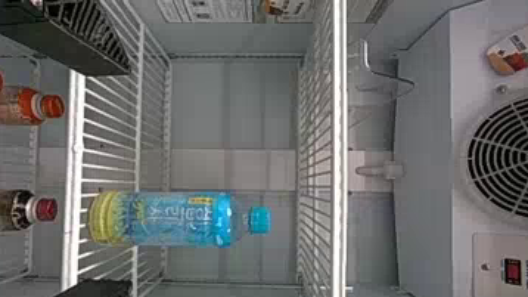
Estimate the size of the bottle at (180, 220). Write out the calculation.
Physical size ≈ 20.8 cm
Opposite edges: (89, 220), (270, 220)
Size in pixels = 270 - 89 = 181 px
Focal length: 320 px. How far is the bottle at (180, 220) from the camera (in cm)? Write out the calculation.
Depth = focal length * physical size / size in pixels = 320 * 20.8 / 181 = 36.8 cm
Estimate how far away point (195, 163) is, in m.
0.672
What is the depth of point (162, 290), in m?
0.617
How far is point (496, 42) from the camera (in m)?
0.438
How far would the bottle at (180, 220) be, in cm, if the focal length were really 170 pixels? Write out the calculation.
Depth = focal length * physical size / size in pixels = 170 * 20.8 / 181 = 19.5 cm
